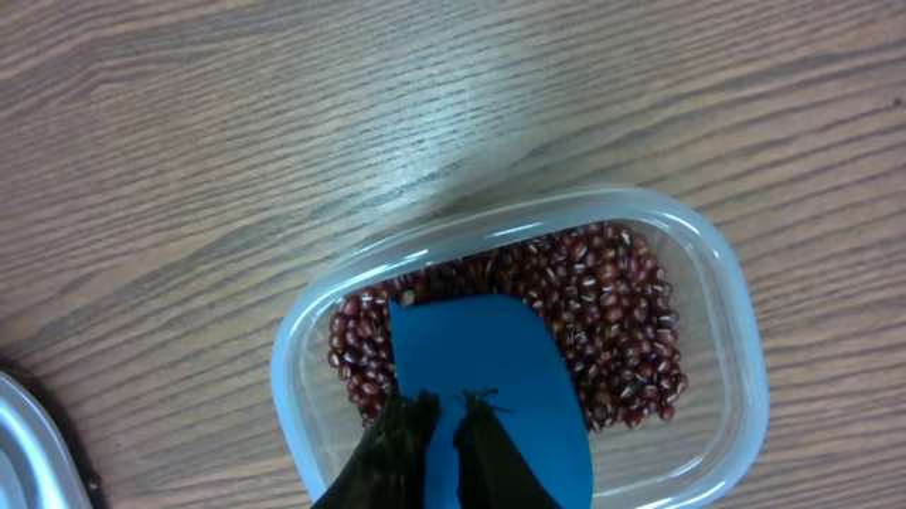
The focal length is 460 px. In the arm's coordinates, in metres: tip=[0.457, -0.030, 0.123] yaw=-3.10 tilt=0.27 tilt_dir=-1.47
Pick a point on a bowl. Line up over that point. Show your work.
Bowl: at (668, 465)
Spot straight below the gripper: (453, 305)
Offset right in the picture ≈ 0.109 m
Offset up in the picture ≈ -0.093 m
Picture right, in the arm's axes = (cos(yaw), sin(yaw)) = (cos(-3.10), sin(-3.10)) = (-0.999, -0.042)
Picture up, in the arm's axes = (-sin(yaw), cos(yaw)) = (0.042, -0.999)
Move = offset right × picture right + offset up × picture up = 0.109 × (-0.999, -0.042) + (-0.093) × (0.042, -0.999) = (-0.113, 0.088) m
New position = tip + move = (0.457, -0.030) + (-0.113, 0.088) = (0.344, 0.058) m
Distance to move = √((-0.113)² + 0.088²) = 0.143 m
Lined up to begin with (within 0.02 m)? 0.143 ≥ 0.02, so no
